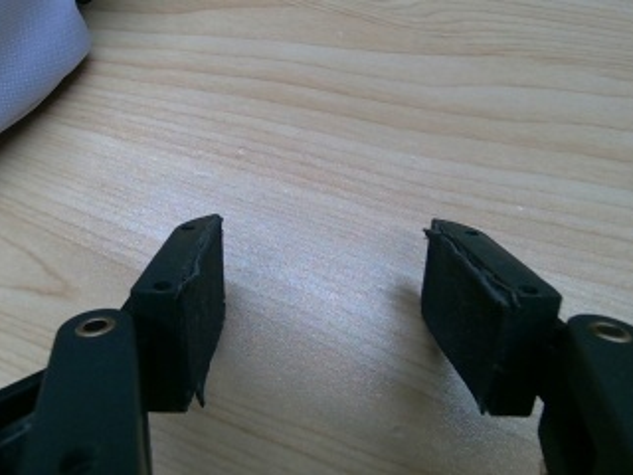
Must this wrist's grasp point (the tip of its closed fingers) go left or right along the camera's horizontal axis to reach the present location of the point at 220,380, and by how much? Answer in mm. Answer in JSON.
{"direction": "left", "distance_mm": 24}

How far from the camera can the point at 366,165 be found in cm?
13.1

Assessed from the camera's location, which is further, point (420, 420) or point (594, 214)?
point (594, 214)

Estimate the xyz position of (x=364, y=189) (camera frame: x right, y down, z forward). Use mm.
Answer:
(14, -14, 127)

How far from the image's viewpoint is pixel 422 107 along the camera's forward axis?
144 millimetres

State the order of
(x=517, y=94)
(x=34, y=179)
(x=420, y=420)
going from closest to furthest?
(x=420, y=420) → (x=34, y=179) → (x=517, y=94)

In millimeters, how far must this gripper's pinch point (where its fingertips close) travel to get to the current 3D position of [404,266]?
22

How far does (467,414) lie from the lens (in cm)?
9.8

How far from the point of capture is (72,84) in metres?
0.14

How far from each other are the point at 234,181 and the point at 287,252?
1.12 inches

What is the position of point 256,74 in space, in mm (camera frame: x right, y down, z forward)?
(-21, -57, 148)

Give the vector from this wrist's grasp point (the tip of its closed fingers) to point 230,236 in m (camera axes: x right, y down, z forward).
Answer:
(-0.025, -0.007, 0.004)

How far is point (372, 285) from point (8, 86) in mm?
117

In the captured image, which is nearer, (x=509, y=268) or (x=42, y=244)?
(x=509, y=268)

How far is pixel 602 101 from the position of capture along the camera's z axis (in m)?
0.15

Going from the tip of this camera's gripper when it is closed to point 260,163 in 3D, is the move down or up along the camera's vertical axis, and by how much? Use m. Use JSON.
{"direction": "up", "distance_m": 0.029}

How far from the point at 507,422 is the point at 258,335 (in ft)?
0.20

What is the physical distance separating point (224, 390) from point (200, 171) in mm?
64

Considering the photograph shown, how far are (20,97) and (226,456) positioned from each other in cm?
11.5

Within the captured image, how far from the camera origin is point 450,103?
0.15m

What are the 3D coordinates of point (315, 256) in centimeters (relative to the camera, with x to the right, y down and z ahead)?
(0.0, 0.5, 11.5)

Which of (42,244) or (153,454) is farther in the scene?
(42,244)

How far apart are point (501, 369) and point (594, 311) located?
59 millimetres

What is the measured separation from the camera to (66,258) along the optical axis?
0.362 feet

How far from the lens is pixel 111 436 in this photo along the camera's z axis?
4.5 cm

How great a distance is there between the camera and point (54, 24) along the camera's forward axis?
0.13 m

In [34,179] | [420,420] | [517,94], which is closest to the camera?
[420,420]
